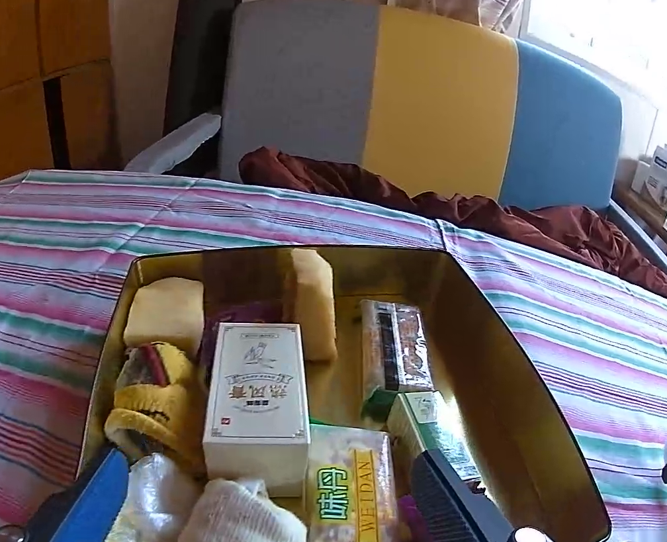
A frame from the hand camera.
1. Which would the camera see as farther away: the surface at (35, 321) or the surface at (38, 118)?
surface at (38, 118)
2. Of the surface at (255, 449) and the surface at (349, 375), which lies nearer to the camera?
surface at (255, 449)
3. Let me know whether the gold box seen at (517, 357) is farther from the camera than 10 cm. Write 1 for yes and 0 for no.
1
4. Based on this photo, what's the distance between the gold box seen at (517, 357) and the surface at (35, 321), in cm? Just the number.
40.1
5. Do you think the surface at (154, 72) or the surface at (212, 481) is closer to the camera?
surface at (212, 481)
6. What's the range from the camera to the surface at (503, 407), in cm? Just the number.
27.9
7. In three-dimensional space, how far apart are the surface at (503, 407) and the surface at (349, 375), in cm? Just the number.
12.4
